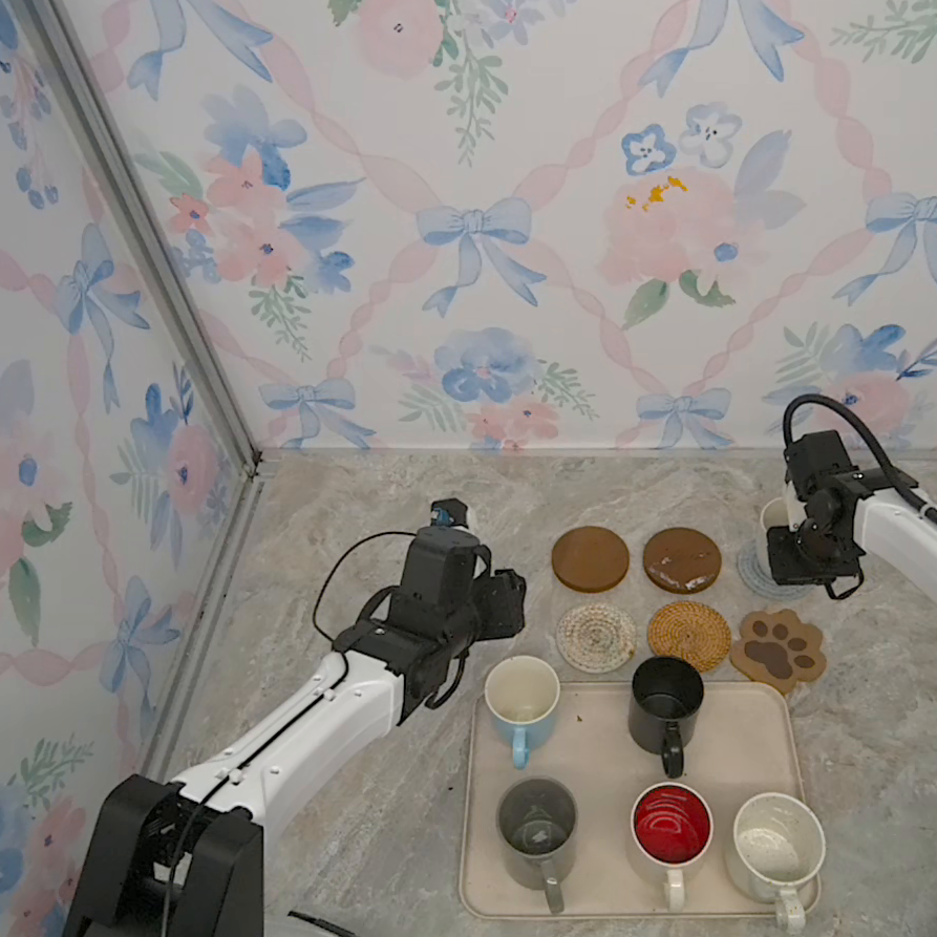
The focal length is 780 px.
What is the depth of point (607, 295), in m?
1.053
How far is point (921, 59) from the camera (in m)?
0.835
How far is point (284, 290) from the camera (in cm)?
104.5
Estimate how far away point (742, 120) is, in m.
0.890
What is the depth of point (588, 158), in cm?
92.0
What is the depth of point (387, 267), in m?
1.020
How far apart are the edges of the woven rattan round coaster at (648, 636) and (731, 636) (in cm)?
10.9
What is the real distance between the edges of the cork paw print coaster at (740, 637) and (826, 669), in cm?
11.2
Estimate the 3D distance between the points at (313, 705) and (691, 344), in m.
0.778
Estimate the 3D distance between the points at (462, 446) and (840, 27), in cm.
74.5
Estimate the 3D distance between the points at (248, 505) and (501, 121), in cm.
67.1
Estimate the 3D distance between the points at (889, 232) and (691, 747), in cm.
68.5
